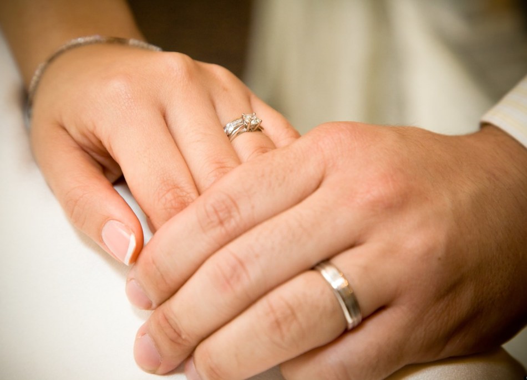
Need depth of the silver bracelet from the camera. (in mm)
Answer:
It's roughly 202mm from the lens.
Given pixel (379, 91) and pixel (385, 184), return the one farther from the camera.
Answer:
pixel (379, 91)
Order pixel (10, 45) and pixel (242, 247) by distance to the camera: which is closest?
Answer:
Pixel (242, 247), by the look of it.
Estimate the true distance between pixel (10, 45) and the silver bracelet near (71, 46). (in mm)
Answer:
Straight line: 42mm.
